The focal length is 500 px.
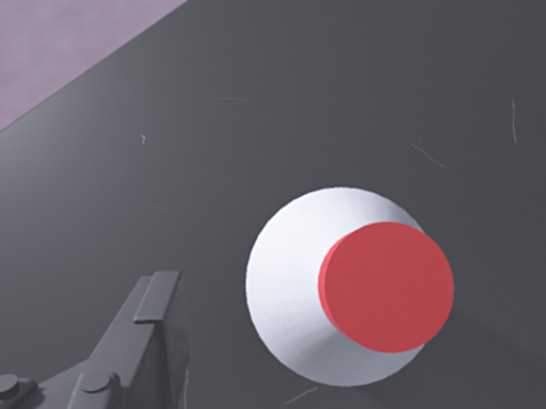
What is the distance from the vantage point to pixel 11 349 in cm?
29.4

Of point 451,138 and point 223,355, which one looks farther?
point 451,138

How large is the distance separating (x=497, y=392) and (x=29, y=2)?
725mm

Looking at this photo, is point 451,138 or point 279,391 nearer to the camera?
point 279,391

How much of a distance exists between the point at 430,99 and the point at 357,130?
0.052 metres

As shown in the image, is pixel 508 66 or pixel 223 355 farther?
pixel 508 66

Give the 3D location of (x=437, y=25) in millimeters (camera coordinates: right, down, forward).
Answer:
(109, -119, 334)

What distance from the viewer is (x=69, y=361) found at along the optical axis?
29.4 cm

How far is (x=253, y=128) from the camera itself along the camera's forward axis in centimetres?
31.9

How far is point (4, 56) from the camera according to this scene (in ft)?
2.457

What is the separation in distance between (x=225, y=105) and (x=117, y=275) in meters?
0.124

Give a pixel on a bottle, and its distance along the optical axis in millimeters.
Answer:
(357, 287), 115 millimeters

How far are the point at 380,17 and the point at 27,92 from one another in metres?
0.719

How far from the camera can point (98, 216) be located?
1.008 feet

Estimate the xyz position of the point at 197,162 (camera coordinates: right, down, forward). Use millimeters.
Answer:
(-47, -26, 315)

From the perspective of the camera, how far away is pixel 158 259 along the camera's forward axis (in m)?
0.305

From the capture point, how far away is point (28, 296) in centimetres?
29.9

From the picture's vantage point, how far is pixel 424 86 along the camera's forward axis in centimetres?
32.8
